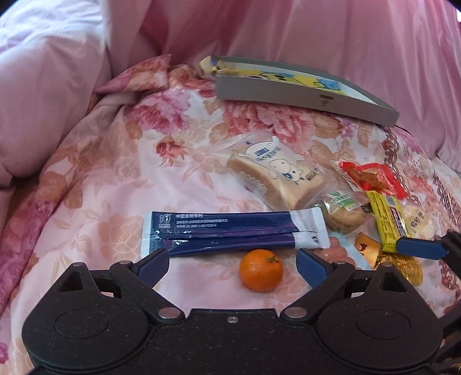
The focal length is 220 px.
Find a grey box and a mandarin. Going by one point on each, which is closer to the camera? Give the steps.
Grey box: at (302, 86), depth ≈ 26.2 cm
Mandarin: at (261, 270), depth ≈ 15.5 cm
Compare the depths: 15.5 < 26.2
Closer: mandarin
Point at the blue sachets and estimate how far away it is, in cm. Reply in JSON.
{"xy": [230, 231], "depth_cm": 18.1}
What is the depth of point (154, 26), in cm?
28.5
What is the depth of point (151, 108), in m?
0.285
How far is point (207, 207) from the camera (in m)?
0.212
